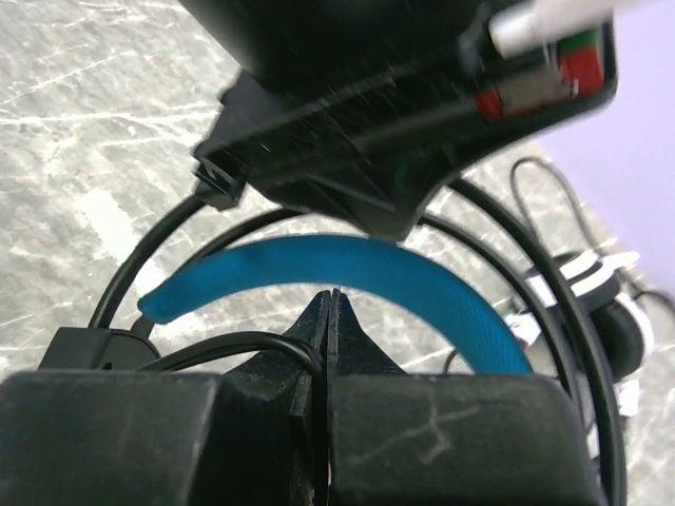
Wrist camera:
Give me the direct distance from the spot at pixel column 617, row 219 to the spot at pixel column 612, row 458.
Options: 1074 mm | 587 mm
587 mm
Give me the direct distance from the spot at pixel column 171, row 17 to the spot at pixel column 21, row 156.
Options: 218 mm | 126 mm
218 mm
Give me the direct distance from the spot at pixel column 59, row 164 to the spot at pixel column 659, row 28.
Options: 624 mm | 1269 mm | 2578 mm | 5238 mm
624 mm
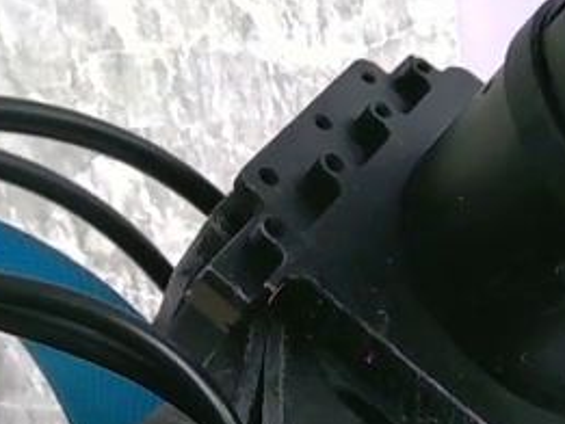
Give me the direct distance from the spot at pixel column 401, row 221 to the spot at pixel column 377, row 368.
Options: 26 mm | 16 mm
26 mm
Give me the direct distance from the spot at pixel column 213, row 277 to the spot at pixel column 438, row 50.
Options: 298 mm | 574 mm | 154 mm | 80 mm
574 mm
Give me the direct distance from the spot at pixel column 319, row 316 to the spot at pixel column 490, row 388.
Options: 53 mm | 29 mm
29 mm
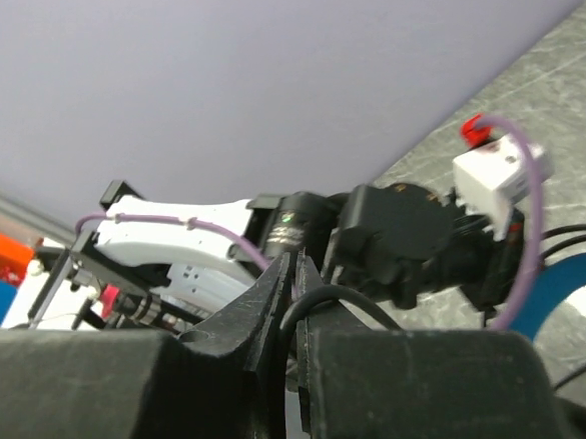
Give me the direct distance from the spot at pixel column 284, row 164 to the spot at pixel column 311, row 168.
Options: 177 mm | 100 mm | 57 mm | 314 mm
57 mm
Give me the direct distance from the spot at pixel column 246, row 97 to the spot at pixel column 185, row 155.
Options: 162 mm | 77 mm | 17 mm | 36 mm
162 mm
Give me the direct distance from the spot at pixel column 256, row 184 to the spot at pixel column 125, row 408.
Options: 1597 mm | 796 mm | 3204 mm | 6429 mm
796 mm
